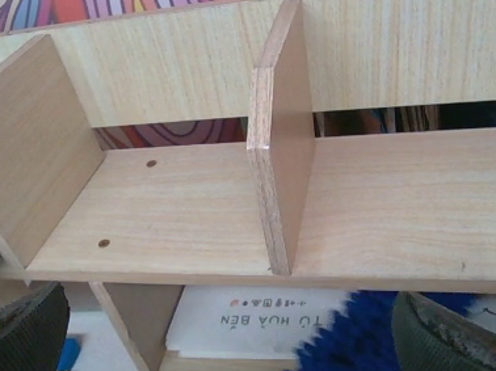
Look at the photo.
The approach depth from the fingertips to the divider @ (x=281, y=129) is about 0.136m.
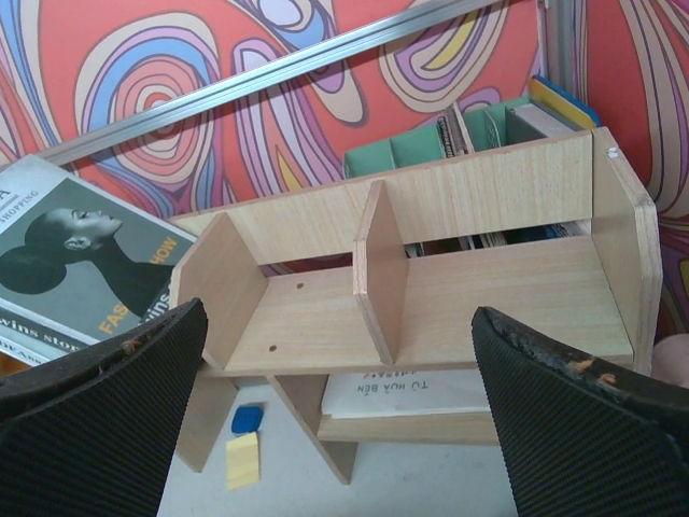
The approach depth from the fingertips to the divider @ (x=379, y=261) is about 0.155m.
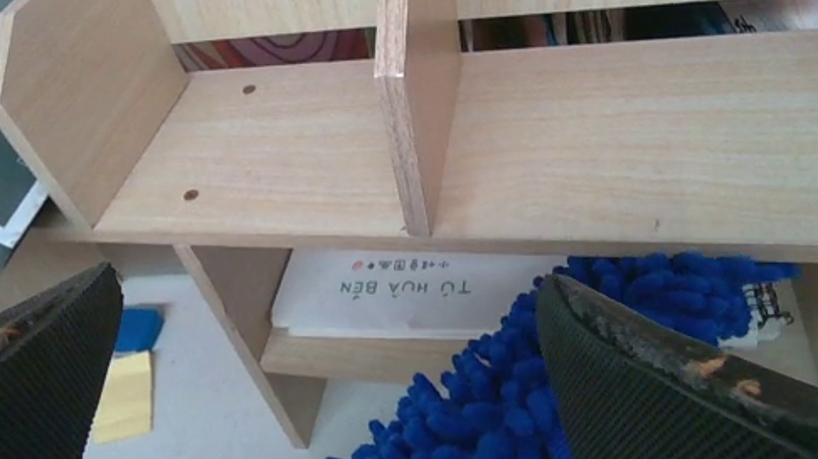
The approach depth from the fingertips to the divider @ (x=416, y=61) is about 0.131m.
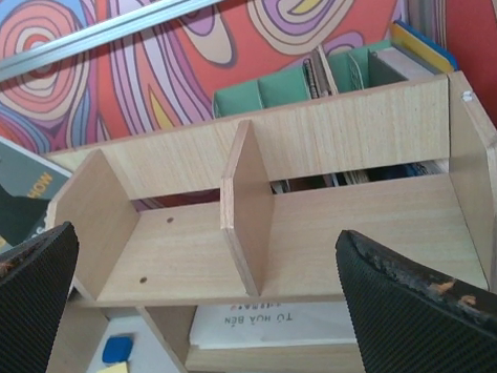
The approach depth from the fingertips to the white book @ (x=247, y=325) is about 0.109m.
